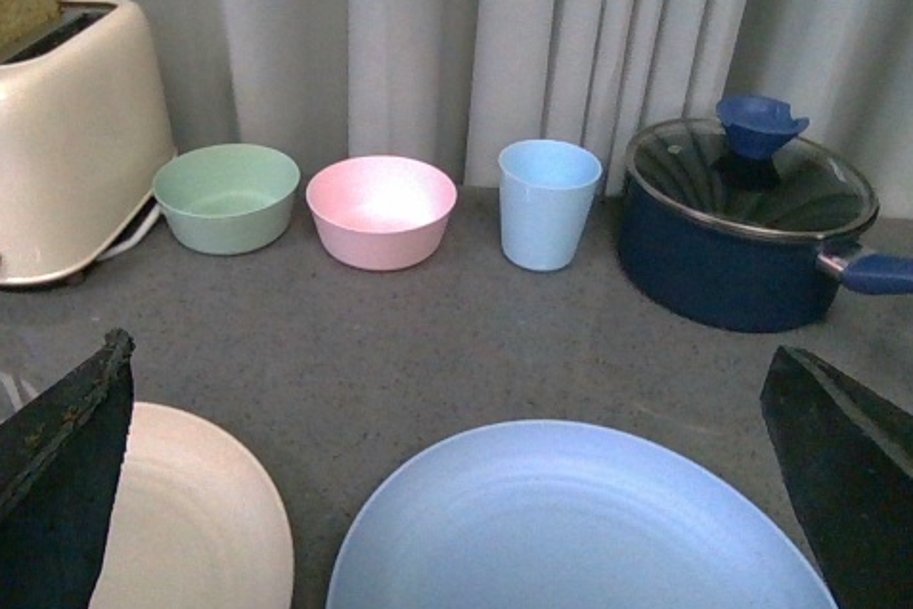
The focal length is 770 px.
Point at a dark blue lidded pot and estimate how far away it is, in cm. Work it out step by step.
Location: (747, 217)
Opposite edges: (804, 119), (804, 324)
Size in pixels = 324 - 119 = 205 px
Physical size ≈ 13.9 cm
Distance = focal length * physical size / size in pixels = 770 * 13.9 / 205 = 52.2 cm
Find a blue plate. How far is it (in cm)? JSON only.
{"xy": [588, 542], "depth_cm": 38.0}
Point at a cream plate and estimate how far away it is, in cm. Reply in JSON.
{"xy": [196, 542], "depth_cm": 36.9}
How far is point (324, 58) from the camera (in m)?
0.672
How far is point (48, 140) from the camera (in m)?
0.502
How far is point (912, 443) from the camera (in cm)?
7.8
